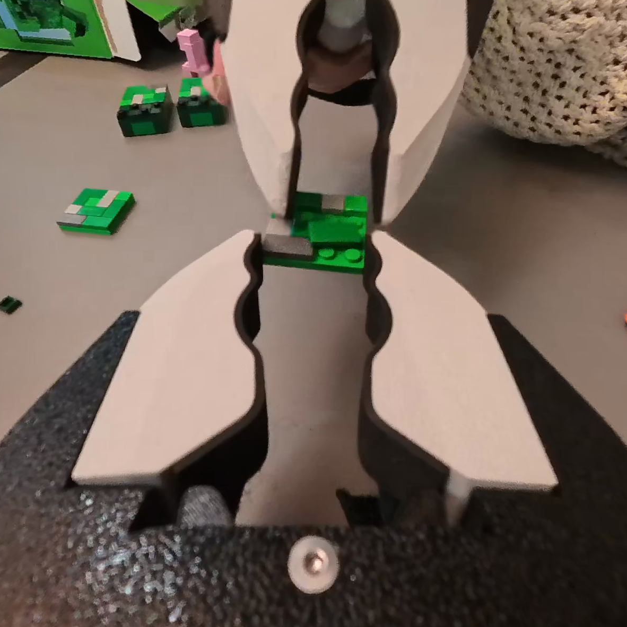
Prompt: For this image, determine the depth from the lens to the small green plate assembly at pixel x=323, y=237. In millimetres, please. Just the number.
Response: 131

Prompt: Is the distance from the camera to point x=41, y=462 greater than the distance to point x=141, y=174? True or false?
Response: False

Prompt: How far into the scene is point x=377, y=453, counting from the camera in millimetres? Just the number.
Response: 76

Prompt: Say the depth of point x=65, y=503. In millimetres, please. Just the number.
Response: 62

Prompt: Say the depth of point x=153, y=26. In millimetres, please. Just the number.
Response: 389

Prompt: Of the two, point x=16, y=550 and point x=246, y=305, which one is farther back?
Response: point x=246, y=305

